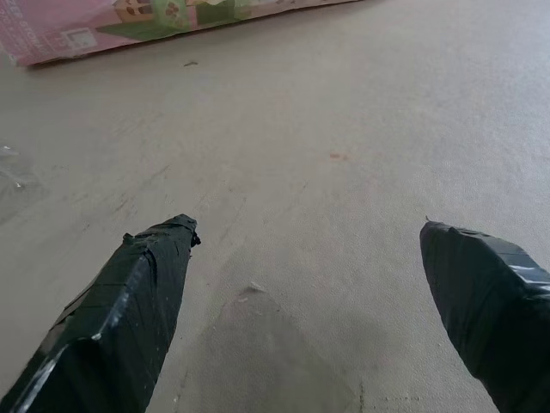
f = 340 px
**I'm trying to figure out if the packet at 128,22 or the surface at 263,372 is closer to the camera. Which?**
The surface at 263,372.

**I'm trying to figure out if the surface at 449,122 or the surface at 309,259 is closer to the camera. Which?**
The surface at 309,259.

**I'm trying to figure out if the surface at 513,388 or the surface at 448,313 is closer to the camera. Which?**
The surface at 513,388.

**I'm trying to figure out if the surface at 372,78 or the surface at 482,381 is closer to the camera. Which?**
The surface at 482,381.

